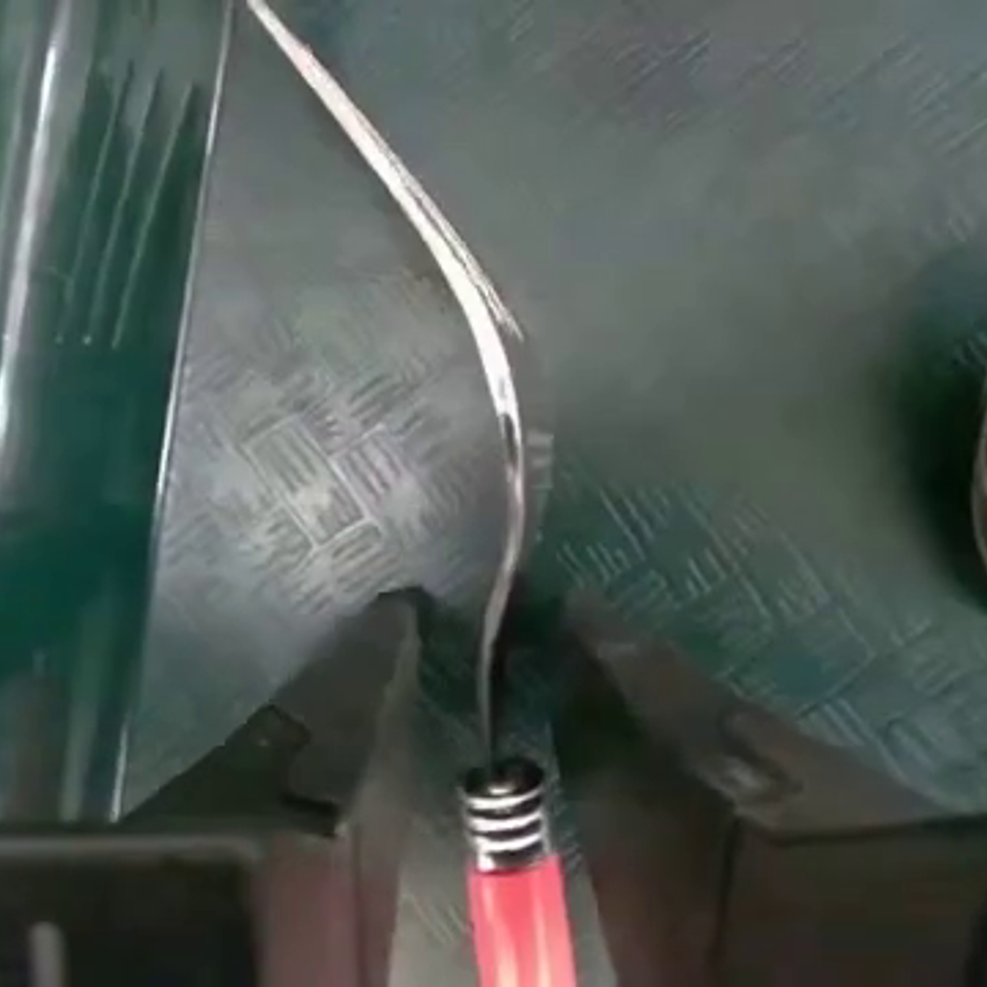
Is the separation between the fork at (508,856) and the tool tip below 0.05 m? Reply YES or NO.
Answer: YES.
